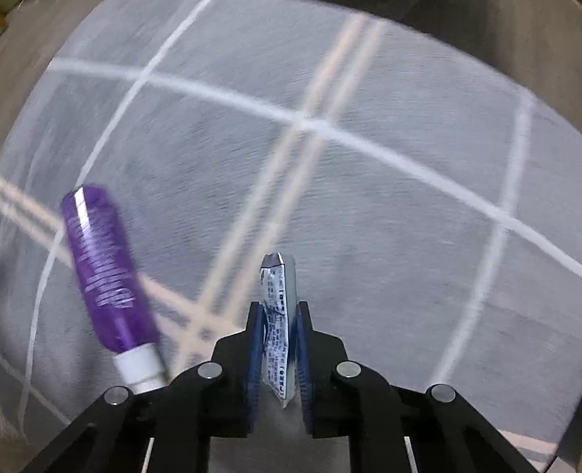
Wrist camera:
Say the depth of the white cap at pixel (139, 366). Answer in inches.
Roughly 5.0 in from the viewpoint.

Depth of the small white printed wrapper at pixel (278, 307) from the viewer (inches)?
I'd say 4.5 in.

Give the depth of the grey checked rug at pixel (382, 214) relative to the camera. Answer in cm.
Estimated at 14.6 cm.

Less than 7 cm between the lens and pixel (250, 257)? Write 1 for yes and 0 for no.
0

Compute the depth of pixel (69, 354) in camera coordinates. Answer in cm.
14.1 cm or so.

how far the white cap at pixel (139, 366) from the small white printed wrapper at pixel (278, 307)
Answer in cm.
Roughly 7.9 cm in a straight line.

